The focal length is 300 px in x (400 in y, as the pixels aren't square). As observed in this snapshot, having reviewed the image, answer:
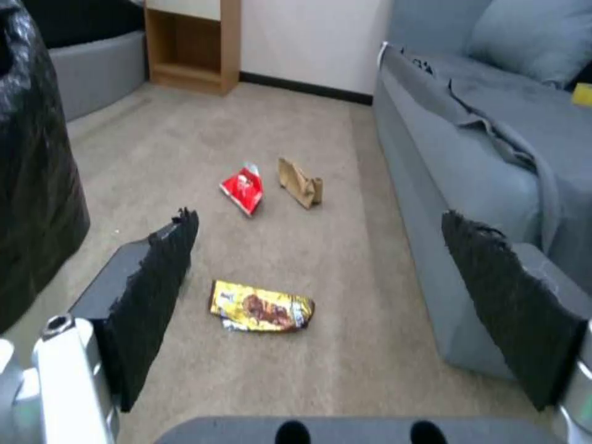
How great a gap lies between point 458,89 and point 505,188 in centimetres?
32.9

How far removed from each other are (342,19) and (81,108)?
132.4 centimetres

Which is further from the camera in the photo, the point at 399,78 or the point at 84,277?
the point at 399,78

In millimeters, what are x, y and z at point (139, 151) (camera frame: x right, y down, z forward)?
(-538, -182, 1025)

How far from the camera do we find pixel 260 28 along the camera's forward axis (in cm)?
174.5

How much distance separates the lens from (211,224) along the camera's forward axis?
78.0 centimetres

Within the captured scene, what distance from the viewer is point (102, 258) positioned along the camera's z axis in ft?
2.101

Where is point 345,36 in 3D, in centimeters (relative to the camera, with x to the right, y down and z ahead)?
(28.0, -79.7, 171.7)

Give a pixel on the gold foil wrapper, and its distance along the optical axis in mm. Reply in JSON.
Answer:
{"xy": [262, 307], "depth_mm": 585}

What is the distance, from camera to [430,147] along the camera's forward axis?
2.251ft

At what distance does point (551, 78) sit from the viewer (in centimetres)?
93.2

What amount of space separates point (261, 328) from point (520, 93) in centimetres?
74.5

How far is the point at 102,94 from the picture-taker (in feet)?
4.087

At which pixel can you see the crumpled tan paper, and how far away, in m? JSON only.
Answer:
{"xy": [300, 183], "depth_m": 0.899}

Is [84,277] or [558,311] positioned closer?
[558,311]

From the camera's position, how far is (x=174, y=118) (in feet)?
4.202

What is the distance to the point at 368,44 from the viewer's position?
5.652 feet

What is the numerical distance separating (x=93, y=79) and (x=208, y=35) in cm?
76.2

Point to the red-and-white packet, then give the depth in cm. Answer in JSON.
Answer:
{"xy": [243, 190], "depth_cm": 84.3}

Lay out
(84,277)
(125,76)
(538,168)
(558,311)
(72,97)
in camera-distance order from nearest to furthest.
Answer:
1. (558,311)
2. (538,168)
3. (84,277)
4. (72,97)
5. (125,76)
